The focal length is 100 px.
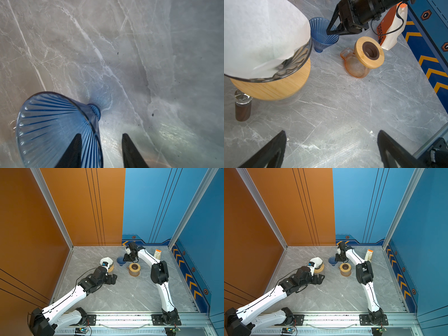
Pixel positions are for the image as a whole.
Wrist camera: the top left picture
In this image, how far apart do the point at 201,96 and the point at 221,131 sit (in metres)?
0.04

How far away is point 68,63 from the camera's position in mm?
163

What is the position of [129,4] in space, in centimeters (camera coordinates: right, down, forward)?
(2.1, -9.7, 12.9)

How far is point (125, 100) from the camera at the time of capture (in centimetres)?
14.4

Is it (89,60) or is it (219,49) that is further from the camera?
(89,60)

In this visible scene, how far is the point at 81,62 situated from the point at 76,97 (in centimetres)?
5.7

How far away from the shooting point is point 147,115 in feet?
0.45

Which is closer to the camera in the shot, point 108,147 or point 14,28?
point 108,147

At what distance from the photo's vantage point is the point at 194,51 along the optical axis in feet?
0.38

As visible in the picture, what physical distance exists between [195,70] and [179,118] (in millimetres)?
55

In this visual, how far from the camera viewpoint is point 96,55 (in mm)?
148

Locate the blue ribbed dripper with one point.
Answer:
(56, 126)

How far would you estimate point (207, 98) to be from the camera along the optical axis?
11.9cm

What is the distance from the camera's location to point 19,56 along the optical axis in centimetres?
19.6

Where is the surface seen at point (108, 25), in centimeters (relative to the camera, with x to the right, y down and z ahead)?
(-0.6, -7.8, 13.9)

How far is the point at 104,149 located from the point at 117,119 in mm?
53

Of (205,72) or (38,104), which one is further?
(205,72)

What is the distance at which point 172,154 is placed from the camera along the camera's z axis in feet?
0.44
